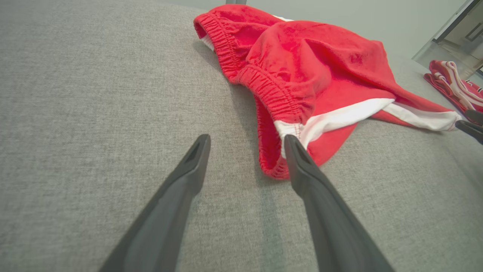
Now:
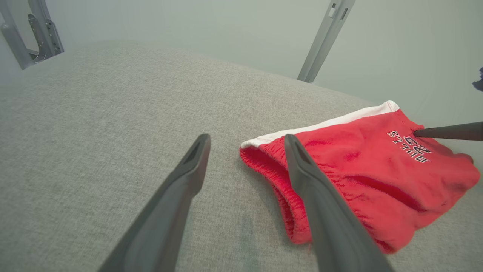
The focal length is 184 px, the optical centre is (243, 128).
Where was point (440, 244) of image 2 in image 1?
[372, 161]
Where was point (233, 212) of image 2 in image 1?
[102, 196]
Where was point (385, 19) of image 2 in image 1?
out of view
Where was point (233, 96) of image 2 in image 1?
[109, 34]
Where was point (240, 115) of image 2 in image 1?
[119, 57]
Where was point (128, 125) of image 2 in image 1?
out of view
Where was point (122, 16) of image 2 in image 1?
out of view
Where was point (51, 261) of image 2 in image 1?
out of view
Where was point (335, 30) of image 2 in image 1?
out of view
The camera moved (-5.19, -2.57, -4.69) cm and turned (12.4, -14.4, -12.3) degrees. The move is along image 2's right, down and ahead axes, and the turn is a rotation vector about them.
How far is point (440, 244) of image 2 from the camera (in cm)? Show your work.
Match in image 1: (372, 161)
Lens distortion: too large to triangulate
Estimated depth ≈ 16.6 cm
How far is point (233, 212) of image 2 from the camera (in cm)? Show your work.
Match in image 1: (102, 196)
Lens distortion: too large to triangulate
Estimated depth ≈ 15.2 cm
